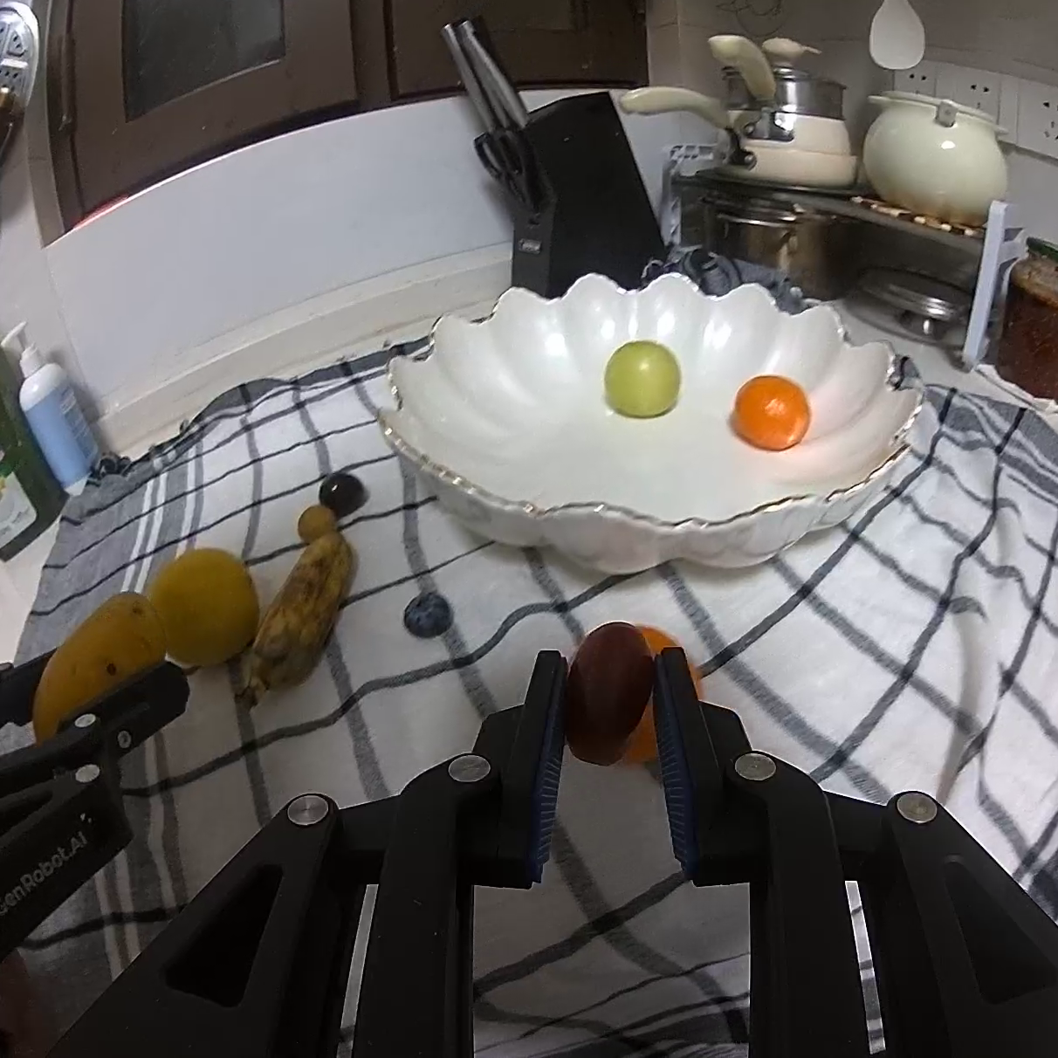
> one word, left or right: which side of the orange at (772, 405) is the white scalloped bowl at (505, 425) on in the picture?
left
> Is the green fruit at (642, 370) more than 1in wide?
yep
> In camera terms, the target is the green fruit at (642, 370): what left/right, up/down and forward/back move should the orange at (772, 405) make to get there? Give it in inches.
left 2.8, up 1.0, forward 1.0
